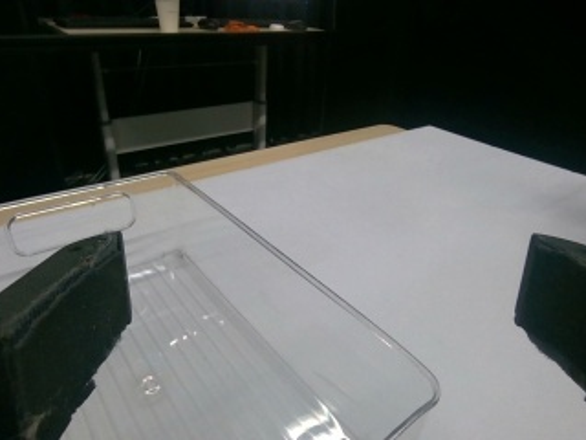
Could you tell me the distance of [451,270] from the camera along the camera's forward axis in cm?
36.4

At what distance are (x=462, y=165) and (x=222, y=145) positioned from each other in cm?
186.0

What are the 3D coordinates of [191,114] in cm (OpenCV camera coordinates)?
(-48.4, -50.1, 188.6)

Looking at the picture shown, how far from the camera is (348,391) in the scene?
0.246m

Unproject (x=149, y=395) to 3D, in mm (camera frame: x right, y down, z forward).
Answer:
(-86, 105, 235)

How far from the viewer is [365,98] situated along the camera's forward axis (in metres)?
1.434

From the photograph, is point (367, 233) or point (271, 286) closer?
point (271, 286)

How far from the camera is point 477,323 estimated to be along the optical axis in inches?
12.02

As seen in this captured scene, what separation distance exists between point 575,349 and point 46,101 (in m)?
1.444

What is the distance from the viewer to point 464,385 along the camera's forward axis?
0.838 ft

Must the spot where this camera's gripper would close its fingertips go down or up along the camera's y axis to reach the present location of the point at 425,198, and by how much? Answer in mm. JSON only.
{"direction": "up", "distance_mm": 33}

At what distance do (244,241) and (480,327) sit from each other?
7.54 inches

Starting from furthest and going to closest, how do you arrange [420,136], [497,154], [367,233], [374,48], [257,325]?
1. [374,48]
2. [420,136]
3. [497,154]
4. [367,233]
5. [257,325]

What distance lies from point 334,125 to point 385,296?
1.435 meters

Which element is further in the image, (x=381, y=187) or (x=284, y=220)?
(x=381, y=187)

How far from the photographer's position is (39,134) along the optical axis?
4.038ft

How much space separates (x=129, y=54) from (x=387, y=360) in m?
1.777

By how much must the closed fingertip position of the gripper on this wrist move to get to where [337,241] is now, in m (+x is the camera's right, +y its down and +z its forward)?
(0.036, 0.013, 0.282)

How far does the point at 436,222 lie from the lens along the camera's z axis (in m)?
0.438

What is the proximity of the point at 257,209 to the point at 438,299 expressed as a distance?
21.0cm

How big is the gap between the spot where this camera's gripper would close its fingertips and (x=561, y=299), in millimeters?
58

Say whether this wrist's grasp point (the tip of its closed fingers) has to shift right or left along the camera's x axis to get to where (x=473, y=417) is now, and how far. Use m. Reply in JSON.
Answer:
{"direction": "right", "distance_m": 0.099}

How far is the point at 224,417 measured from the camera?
0.226 meters

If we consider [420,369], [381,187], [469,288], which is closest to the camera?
[420,369]

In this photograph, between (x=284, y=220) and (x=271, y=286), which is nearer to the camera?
(x=271, y=286)

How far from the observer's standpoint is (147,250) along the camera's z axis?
0.359 meters

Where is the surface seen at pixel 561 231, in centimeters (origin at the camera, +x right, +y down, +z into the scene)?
(29.2, 1.3, 43.3)
